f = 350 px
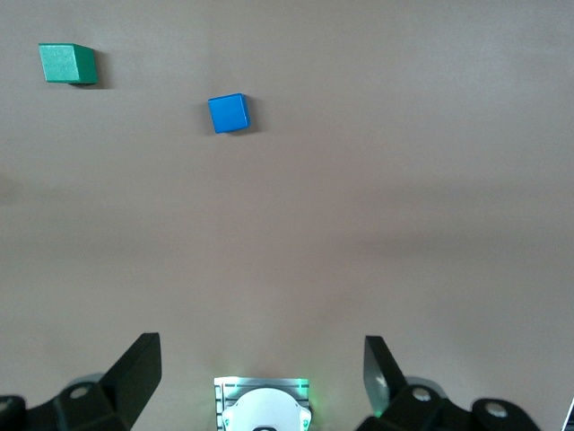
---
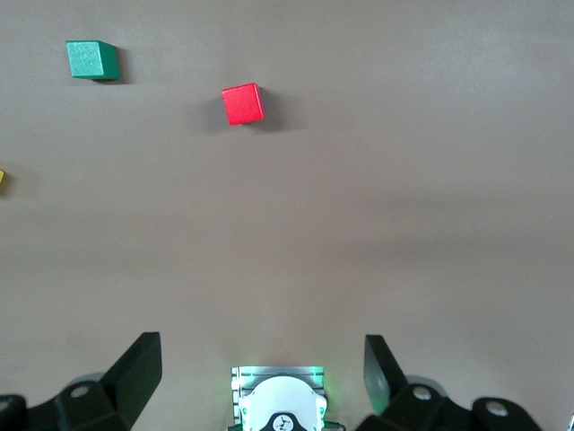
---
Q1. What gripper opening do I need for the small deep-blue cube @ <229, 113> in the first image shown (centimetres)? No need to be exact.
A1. Approximately 6 cm.

